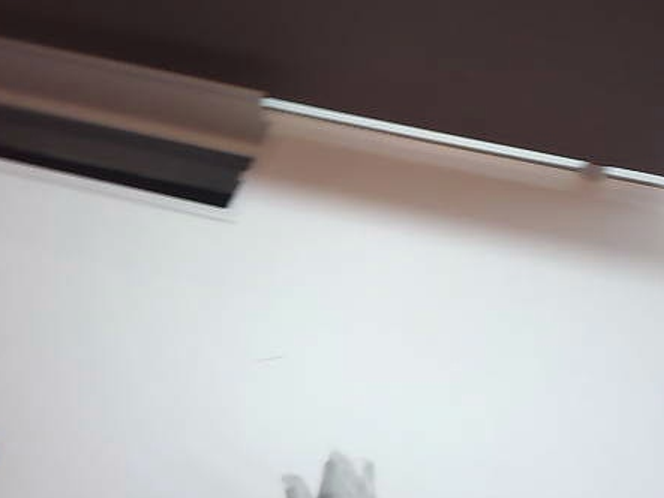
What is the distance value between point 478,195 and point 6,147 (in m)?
0.438

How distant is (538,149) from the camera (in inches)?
24.63

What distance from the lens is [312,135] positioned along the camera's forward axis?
2.207 feet

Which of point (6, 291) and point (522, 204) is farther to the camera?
point (522, 204)

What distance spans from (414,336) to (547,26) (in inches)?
10.42

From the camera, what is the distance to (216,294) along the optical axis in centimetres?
54.9

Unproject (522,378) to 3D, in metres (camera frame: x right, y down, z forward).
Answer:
(0.143, 0.098, 0.506)

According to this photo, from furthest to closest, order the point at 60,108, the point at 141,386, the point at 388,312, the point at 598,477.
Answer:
1. the point at 60,108
2. the point at 388,312
3. the point at 141,386
4. the point at 598,477

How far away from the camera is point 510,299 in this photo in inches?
21.71

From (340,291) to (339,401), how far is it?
0.318 ft

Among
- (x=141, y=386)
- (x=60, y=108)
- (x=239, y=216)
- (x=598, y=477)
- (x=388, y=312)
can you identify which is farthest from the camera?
(x=60, y=108)

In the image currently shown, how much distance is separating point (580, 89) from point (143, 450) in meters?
0.440

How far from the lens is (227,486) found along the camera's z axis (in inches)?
17.78

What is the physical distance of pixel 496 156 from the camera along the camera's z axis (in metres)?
0.660

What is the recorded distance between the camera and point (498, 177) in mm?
641

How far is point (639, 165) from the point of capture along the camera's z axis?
0.608 m

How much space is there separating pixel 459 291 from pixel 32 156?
40.7 centimetres

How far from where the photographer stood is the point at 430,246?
0.585 m

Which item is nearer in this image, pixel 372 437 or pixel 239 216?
pixel 372 437

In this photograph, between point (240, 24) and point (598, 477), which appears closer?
point (598, 477)

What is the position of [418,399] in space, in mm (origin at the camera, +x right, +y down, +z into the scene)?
(63, 110, 493)

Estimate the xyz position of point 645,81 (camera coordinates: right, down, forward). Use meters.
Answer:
(0.254, -0.136, 0.540)

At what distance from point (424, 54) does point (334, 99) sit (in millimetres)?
105
